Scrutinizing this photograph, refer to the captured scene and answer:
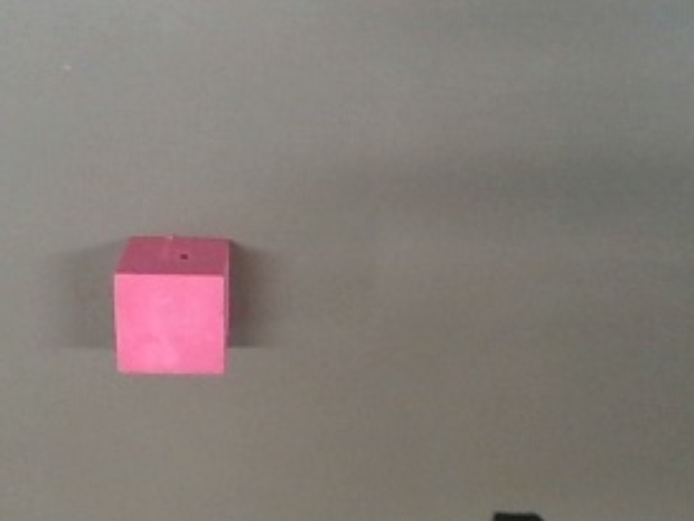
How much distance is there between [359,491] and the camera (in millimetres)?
648

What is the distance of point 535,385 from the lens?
2.067 ft

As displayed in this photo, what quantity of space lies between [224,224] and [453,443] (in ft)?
0.67

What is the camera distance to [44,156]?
55.6 cm

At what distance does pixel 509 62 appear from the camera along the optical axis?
0.56 m

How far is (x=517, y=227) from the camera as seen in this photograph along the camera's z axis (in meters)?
0.59

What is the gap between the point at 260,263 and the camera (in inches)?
23.18

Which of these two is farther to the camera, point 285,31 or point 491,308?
point 491,308

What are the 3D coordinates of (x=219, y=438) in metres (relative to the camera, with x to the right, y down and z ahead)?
(-0.081, 0.112, 0.627)

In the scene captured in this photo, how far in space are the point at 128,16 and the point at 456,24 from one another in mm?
183

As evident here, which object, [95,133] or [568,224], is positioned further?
[568,224]

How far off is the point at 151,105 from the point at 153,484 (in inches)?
9.72

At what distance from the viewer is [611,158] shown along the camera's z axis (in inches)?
22.99

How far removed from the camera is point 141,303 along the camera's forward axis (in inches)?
20.88

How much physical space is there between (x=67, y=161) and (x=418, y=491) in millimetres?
306

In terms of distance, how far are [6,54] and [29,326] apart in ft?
0.55

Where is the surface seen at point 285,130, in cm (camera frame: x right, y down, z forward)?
(-3.6, -7.5, 56.2)

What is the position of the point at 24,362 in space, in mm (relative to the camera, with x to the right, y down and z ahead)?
(-200, 63, 599)

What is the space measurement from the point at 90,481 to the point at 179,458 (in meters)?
0.06

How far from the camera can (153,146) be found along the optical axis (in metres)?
0.56

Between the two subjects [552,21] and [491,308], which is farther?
[491,308]
